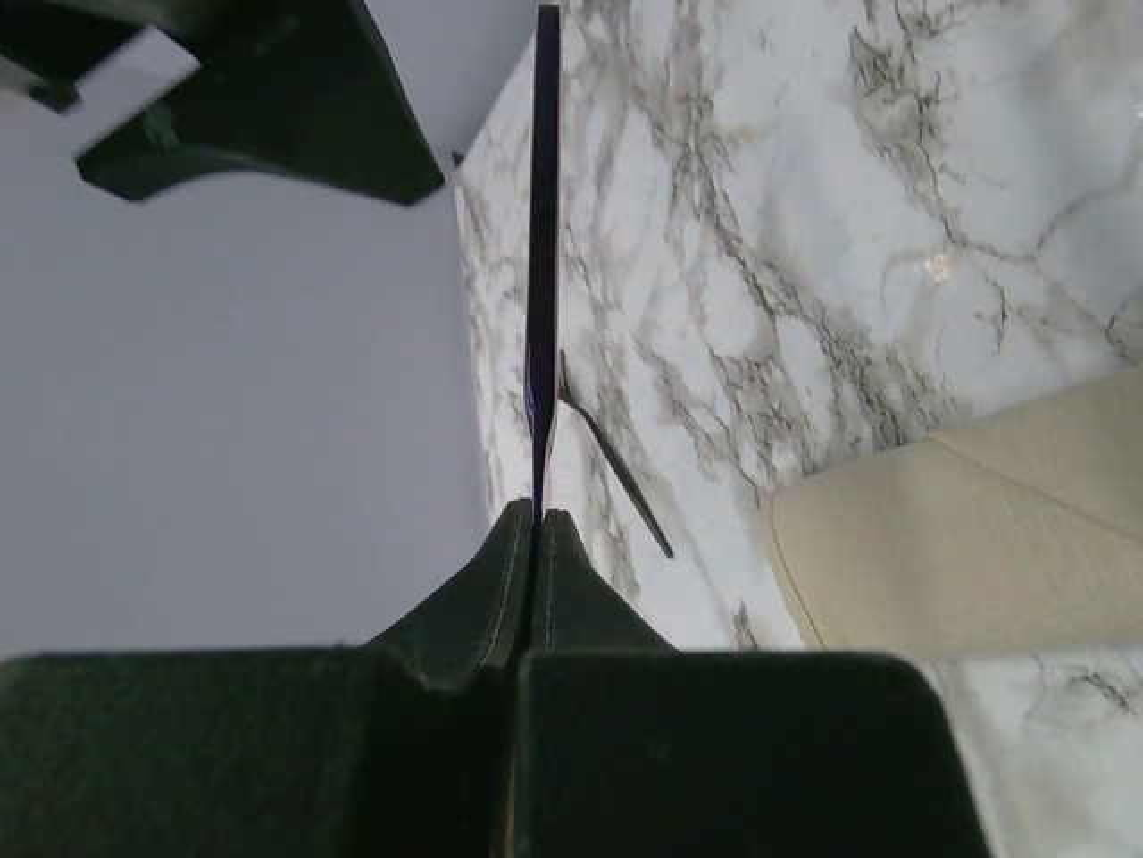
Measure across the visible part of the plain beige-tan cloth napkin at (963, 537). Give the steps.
Physical size: about 8.5 cm
Opposite edges: (953, 432), (974, 652)
Size in the image = sqrt((974 - 953)^2 + (652 - 432)^2) = 221 px
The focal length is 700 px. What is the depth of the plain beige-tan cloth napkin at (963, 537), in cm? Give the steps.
Distance = focal length * physical size / size in the image = 700 * 8.5 / 221 = 26.9 cm
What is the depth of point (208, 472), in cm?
59.7
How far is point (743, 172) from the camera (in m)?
0.414
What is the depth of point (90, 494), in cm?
54.6
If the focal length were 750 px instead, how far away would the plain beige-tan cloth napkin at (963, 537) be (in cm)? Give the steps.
Distance = focal length * physical size / size in the image = 750 * 8.5 / 221 = 28.8 cm
